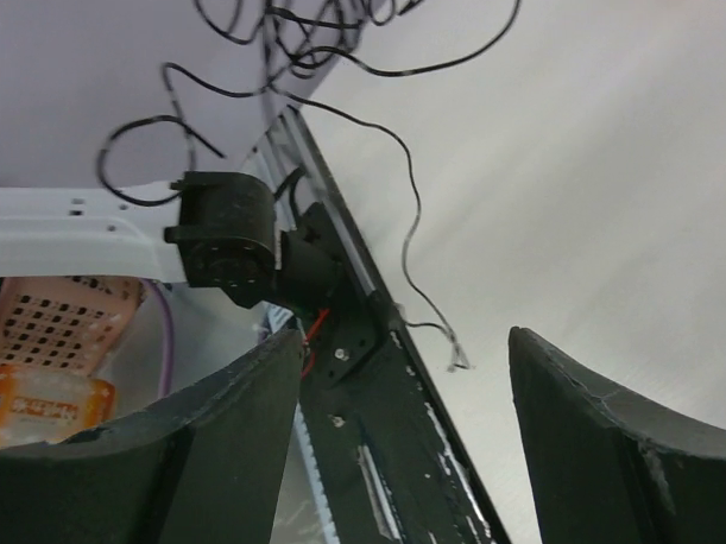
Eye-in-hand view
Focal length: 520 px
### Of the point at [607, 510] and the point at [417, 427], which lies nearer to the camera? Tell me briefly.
The point at [607, 510], it seems.

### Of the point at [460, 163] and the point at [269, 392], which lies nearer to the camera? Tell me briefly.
The point at [269, 392], it seems.

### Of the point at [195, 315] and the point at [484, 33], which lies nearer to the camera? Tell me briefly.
The point at [484, 33], it seems.

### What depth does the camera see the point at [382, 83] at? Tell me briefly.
0.542 metres or so.

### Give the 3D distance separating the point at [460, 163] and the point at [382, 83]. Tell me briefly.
Close to 0.176 metres.

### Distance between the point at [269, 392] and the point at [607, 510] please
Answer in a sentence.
It comes to 0.071 metres.

